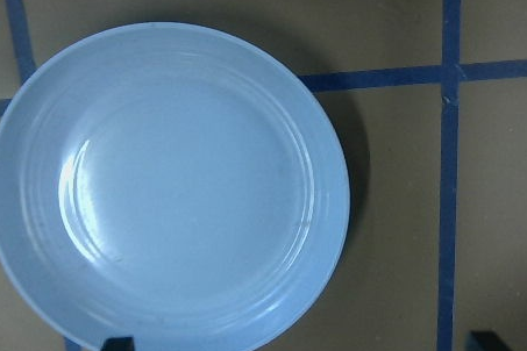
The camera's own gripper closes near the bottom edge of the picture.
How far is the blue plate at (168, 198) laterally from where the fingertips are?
Roughly 6.5 cm to the left for the blue plate.
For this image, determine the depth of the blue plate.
Depth: 31.6 cm.
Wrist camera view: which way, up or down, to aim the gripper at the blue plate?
Should be up.
